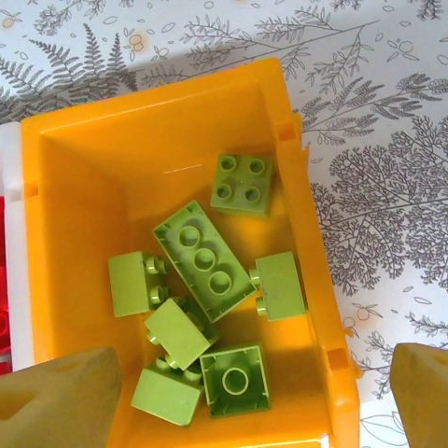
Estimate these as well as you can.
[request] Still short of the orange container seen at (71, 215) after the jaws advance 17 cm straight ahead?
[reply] no
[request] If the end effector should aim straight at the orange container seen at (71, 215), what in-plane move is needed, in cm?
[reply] left by 8.5 cm, then up by 0.3 cm
